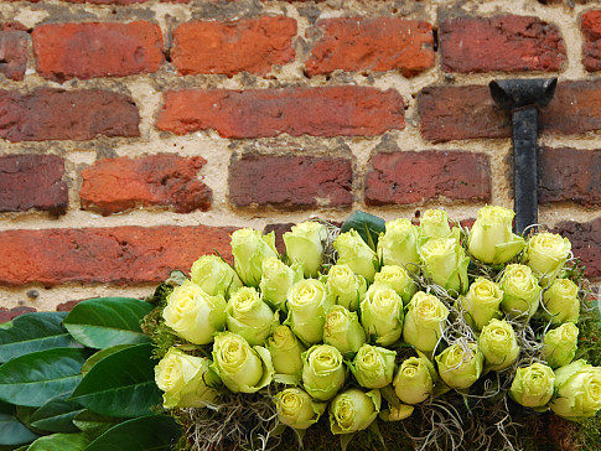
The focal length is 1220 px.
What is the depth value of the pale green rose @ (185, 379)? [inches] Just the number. 34.2
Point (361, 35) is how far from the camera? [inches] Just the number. 46.5
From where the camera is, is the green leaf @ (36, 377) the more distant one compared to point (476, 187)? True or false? false
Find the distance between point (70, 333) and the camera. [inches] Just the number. 39.8
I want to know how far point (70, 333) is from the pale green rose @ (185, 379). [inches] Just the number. 7.3
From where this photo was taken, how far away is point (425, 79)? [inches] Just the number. 46.0
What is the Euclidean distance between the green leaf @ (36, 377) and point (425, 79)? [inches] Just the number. 18.3
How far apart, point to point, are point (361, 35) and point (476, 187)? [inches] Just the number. 7.5
